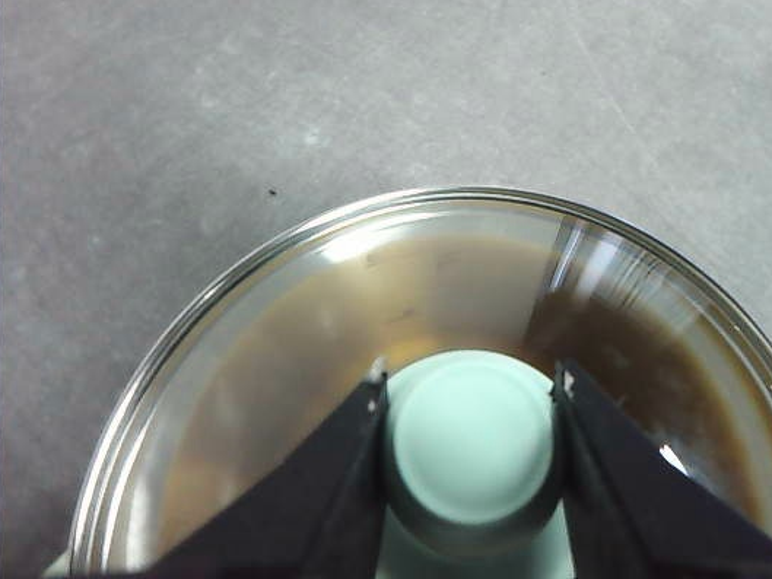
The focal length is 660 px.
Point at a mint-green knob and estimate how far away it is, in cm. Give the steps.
Location: (472, 487)
Opposite edges: (386, 459), (553, 447)
Apparent size = sqrt((553 - 386)^2 + (459 - 447)^2) = 167 px
True size: about 2.6 cm
Depth = focal length * true size / apparent size = 660 * 2.6 / 167 = 10.3 cm
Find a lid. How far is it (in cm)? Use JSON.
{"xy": [410, 276], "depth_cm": 17.3}
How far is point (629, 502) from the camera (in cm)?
7.8
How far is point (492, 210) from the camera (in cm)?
17.3
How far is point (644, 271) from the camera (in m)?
0.170
